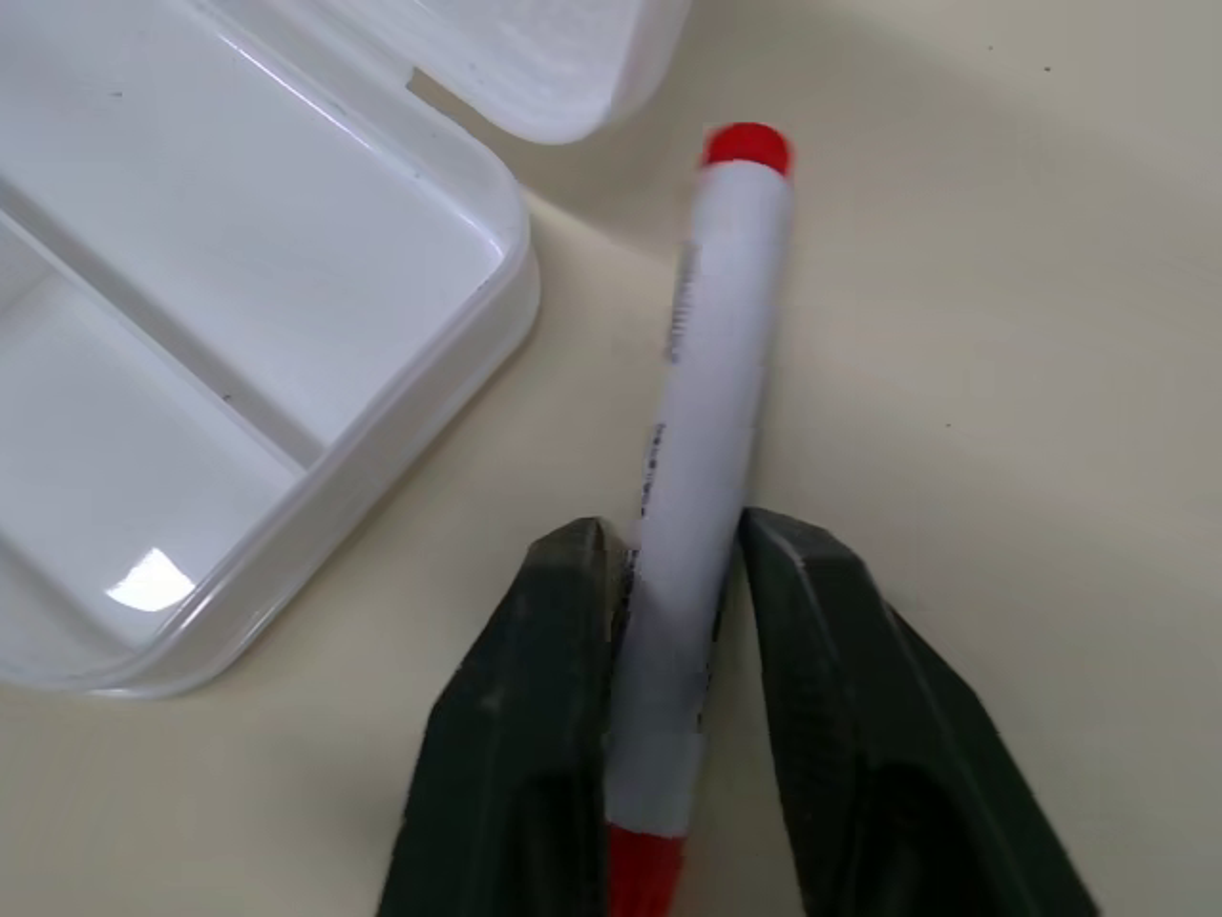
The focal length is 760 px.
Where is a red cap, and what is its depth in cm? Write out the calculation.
Location: (745, 142)
Edge pixels: (707, 141), (789, 151)
Apparent span = √((789 − 707)² + (151 − 141)²) = 83 px
Actual span ≈ 1.2 cm
Distance from the camera = focal length × actual span ÷ apparent span = 760 × 1.2 ÷ 83 = 11.0 cm
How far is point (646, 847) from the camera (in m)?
0.09
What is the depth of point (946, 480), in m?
0.10
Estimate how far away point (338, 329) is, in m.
0.11
